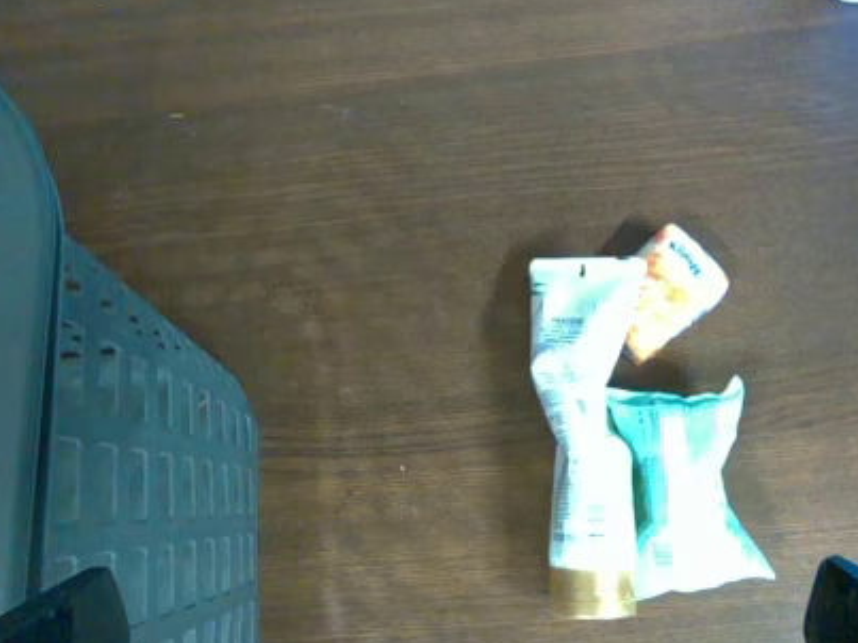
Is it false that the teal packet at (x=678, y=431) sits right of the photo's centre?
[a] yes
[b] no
b

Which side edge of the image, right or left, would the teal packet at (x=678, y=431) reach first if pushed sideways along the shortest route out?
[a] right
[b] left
a

